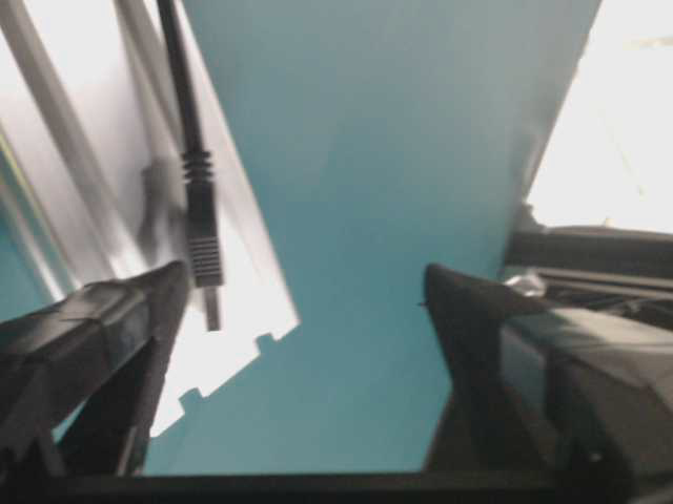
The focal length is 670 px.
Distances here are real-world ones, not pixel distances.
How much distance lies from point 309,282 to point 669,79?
0.394 metres

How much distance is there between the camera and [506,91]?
1.135 ft

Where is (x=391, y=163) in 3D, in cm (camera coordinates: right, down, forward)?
(2.9, -3.6, 28.6)

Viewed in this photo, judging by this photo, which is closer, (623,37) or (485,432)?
(485,432)

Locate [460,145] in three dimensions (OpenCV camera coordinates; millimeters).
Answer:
(65, -49, 321)

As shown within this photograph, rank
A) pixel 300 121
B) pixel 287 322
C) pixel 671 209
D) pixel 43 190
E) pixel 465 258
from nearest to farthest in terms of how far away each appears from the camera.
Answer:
pixel 43 190 < pixel 287 322 < pixel 300 121 < pixel 465 258 < pixel 671 209

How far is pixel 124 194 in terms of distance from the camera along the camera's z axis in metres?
0.174

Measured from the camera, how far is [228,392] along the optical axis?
0.762 ft

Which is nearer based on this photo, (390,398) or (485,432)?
(485,432)

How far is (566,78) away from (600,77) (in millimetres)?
48

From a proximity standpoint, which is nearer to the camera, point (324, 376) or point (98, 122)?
point (98, 122)

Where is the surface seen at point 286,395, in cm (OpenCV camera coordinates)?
(-1.4, 5.6, 25.2)

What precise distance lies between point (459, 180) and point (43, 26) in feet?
0.698

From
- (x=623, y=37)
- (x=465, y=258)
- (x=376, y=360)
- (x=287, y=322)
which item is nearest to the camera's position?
(x=287, y=322)

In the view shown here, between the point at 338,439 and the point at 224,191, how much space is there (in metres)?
0.128

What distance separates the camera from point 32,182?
160mm

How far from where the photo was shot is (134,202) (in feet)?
0.577

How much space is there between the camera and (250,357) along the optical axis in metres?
0.213

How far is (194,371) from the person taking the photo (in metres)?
0.197

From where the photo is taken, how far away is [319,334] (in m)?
0.262

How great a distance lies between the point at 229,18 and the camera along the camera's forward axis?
22.2 cm

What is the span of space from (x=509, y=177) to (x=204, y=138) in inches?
8.34

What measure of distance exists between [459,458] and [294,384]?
4.98 inches
